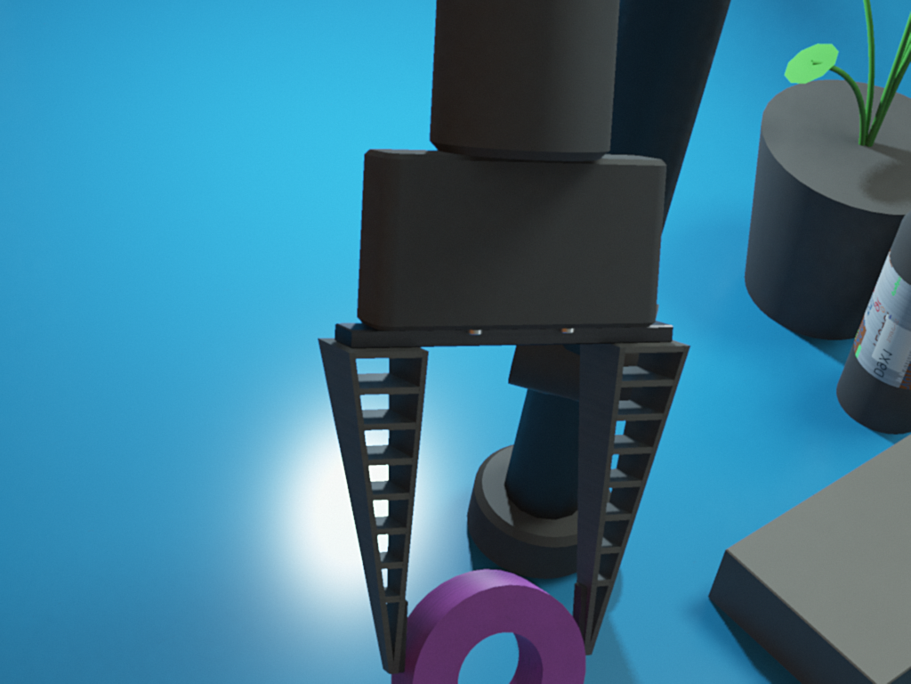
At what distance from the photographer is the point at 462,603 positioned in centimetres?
64.4

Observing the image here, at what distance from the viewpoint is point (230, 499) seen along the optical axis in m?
1.100

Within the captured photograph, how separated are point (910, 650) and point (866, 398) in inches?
8.58

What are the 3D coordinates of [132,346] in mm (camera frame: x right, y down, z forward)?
(-197, 3, 1178)

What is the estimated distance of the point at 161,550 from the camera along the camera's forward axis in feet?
3.495

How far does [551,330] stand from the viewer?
25.33 inches

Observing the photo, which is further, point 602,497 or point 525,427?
point 525,427

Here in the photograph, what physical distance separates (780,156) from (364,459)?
651mm

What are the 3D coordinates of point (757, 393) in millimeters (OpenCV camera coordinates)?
(193, 33, 1232)

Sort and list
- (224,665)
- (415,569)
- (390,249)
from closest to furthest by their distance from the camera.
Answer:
(390,249) < (224,665) < (415,569)

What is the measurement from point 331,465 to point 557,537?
147 millimetres

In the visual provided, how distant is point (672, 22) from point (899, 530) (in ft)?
1.363

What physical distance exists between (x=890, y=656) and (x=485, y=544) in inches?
9.02

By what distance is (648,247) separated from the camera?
648 mm

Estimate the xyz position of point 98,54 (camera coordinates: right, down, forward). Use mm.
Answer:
(-257, -206, 1390)

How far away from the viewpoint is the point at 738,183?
54.80 inches

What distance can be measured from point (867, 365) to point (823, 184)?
11.6cm

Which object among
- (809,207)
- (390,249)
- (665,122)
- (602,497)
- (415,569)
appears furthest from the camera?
(809,207)

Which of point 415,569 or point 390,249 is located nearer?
point 390,249

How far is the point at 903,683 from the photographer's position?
103.8 cm

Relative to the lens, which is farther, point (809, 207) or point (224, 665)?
point (809, 207)

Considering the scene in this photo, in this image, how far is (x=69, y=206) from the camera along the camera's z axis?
1.265m

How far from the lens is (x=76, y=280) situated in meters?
1.214
